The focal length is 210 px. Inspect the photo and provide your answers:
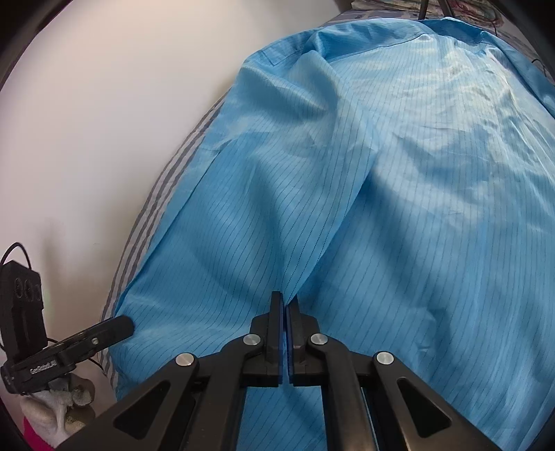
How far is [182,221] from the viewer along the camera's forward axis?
172 millimetres

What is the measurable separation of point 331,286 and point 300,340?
0.115 ft

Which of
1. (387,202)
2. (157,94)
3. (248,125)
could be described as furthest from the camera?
(157,94)

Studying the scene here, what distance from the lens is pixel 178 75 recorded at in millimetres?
256

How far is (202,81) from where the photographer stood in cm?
29.4

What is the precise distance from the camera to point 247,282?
0.126 metres

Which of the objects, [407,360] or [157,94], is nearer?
[407,360]

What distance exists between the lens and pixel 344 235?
0.108 m

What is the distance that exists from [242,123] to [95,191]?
0.238m

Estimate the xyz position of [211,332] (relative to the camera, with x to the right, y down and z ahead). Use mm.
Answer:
(-40, 58, 121)

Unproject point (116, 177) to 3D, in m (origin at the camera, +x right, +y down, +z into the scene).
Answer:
(-0.243, -0.094, 0.248)

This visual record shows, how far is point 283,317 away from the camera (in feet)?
0.308

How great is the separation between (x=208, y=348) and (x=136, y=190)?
0.945 feet

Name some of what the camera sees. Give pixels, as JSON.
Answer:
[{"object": "garment", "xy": [381, 173]}]

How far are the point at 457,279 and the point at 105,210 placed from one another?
39.3 centimetres

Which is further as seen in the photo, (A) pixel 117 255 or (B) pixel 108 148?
(A) pixel 117 255

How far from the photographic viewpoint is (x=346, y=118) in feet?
0.428

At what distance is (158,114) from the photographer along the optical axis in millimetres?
264
